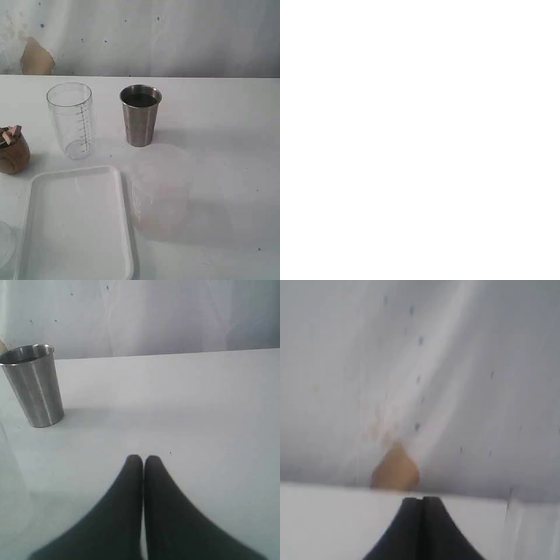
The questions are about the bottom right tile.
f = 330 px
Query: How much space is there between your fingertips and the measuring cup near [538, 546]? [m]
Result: Around 0.313 m to the measuring cup near [538, 546].
